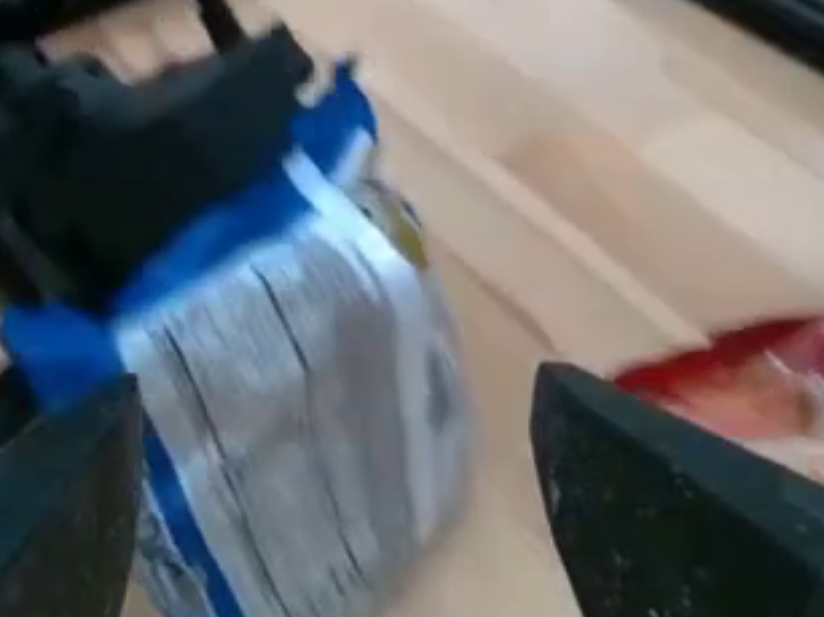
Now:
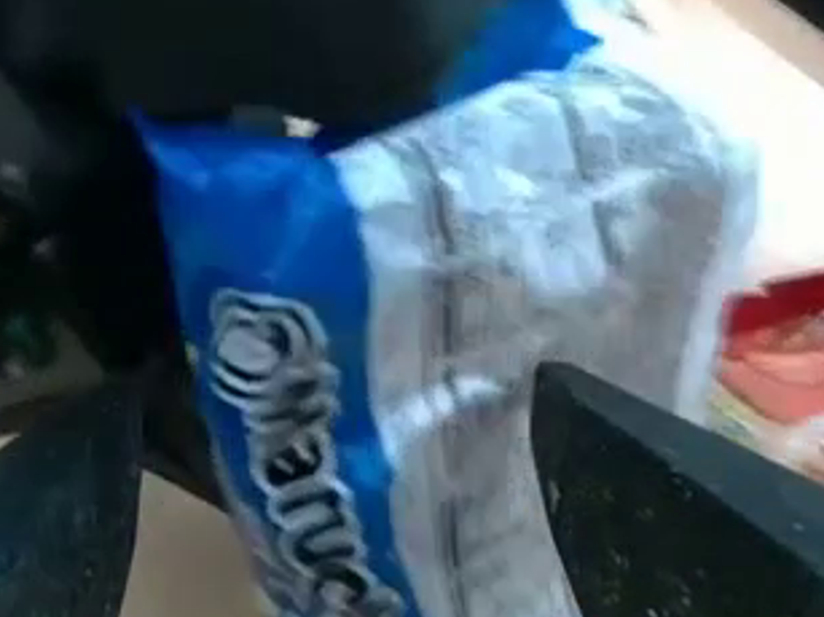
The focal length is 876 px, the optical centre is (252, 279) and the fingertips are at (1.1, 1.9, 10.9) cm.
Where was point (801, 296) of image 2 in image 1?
[743, 341]
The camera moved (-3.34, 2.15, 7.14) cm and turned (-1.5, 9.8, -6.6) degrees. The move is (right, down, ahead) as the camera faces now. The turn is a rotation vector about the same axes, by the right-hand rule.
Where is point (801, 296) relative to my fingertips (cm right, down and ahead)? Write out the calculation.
In image 1: (743, 341)
Lens distortion: small
With the camera's turn undone = (743, 341) rotated by (1.5, -9.8, 6.6) degrees = (553, 358)
Disparity in x = 553 − 801 = -248 px
Pixels from centre = 553 − 252 = 301 px
Depth = (focal length × move right − pixels from centre × move ahead) / disparity = (876 × (-3.34) − 301 × 7.14) / (-248) = (-2925.84 − 2149.14) / (-248) = -5074.98 / (-248) = 20.5 cm
Right of the camera ≈ 13.0 cm
Down from the camera ≈ 0.4 cm
Offset = (right, down, depth) − fingertips = (13.0, 0.4, 20.5) − (1.1, 1.9, 10.9) = (11.9, -1.5, 9.6) cm
Is that point where the fingertips would close? no
